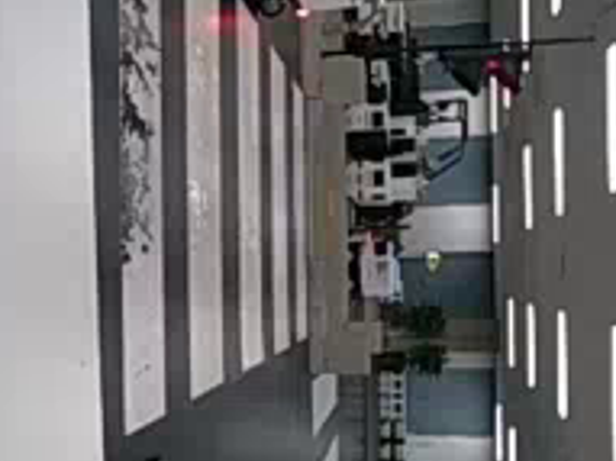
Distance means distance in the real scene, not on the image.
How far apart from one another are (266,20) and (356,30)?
2.75 meters

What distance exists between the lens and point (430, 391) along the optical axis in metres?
13.07

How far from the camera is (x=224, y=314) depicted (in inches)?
147.81

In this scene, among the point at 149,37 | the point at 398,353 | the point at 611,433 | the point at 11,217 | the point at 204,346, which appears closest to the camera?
the point at 11,217

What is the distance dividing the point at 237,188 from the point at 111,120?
1.79m

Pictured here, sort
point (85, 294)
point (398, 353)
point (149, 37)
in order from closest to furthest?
point (85, 294) → point (149, 37) → point (398, 353)

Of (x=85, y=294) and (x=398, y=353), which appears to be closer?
(x=85, y=294)

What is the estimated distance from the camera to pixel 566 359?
8284 mm

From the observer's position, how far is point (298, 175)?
616.7 cm

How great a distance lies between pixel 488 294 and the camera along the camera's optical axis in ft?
42.42

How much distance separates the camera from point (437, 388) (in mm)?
13034

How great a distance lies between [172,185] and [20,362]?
8.416 ft

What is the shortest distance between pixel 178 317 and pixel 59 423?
2.52 meters

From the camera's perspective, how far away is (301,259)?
20.725 ft

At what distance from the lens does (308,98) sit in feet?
21.92

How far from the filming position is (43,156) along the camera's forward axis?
1.730 ft

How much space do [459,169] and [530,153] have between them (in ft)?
7.42

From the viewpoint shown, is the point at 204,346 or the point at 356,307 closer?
the point at 204,346

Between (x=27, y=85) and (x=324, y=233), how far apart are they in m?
6.73

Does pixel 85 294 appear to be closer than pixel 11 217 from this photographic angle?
No

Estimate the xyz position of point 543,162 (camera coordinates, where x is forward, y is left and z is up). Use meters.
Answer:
(9.995, -3.192, 0.912)

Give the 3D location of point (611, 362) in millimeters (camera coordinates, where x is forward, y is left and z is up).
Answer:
(6313, -2638, -1170)

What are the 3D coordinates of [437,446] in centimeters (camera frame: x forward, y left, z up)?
(1283.9, -233.4, -397.2)
